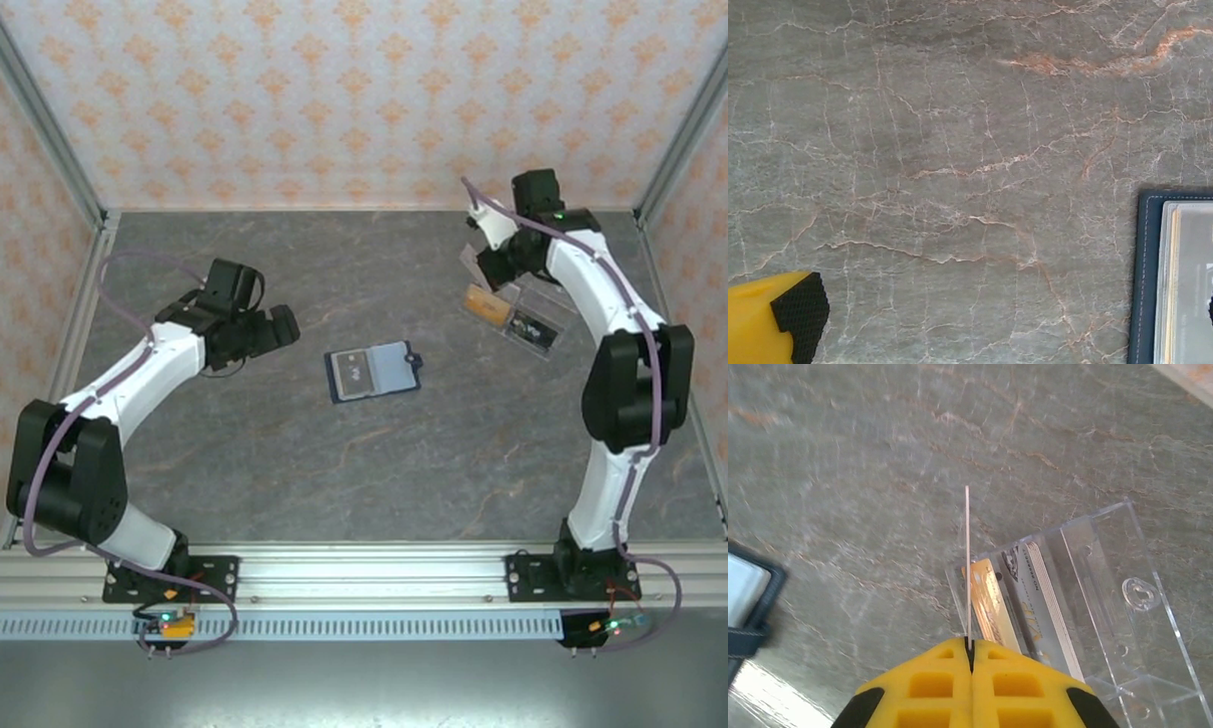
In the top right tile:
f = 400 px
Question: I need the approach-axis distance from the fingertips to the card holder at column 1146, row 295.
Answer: approximately 9.1 cm

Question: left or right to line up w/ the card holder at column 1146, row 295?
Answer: right

